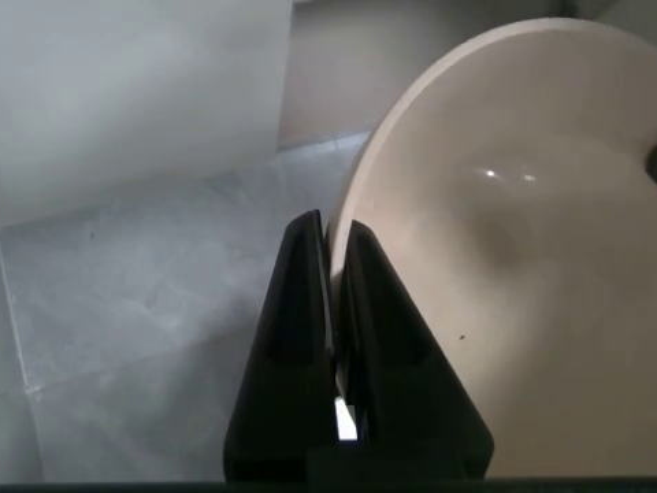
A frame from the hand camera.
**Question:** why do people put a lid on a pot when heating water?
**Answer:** It traps heat and steam, so the water boils faster.

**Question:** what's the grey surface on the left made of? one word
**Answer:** Tiles

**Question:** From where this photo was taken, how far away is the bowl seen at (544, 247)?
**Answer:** ~171 mm.

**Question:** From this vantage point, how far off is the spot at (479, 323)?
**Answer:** ~170 mm.

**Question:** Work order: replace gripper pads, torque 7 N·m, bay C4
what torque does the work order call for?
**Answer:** 7 N·m

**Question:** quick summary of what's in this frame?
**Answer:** Two black gripper fingers straddle the rim of a large off-white, rounded basin-like object, with grey tiles to the left.

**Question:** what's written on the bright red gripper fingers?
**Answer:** The fingers are black, not red.

